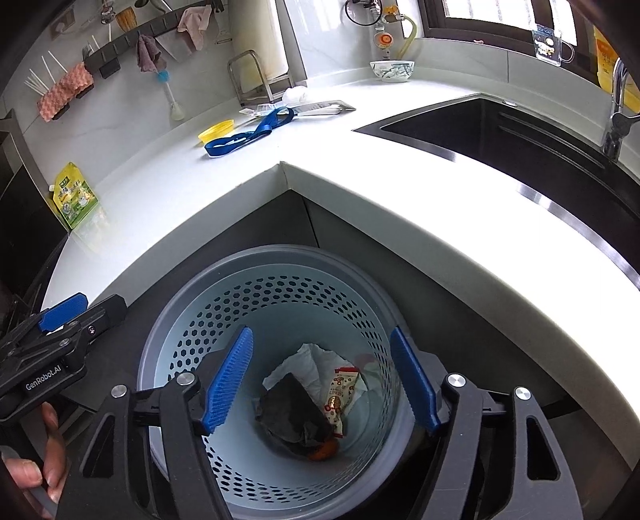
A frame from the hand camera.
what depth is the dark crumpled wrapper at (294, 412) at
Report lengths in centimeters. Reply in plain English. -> In camera coordinates, the dark crumpled wrapper at (294, 412) has a depth of 30.8cm.
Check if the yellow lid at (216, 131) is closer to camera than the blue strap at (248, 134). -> no
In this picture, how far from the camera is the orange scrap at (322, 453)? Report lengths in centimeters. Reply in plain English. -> The orange scrap at (322, 453) appears at a camera distance of 29.9cm.
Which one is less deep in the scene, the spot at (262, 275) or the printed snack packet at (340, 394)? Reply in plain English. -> Between the spot at (262, 275) and the printed snack packet at (340, 394), the lens is nearest to the spot at (262, 275).
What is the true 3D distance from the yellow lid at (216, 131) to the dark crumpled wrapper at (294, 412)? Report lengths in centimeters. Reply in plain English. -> Measured in 3D, the distance from the yellow lid at (216, 131) to the dark crumpled wrapper at (294, 412) is 49.2cm.
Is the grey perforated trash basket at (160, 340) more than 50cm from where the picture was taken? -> no
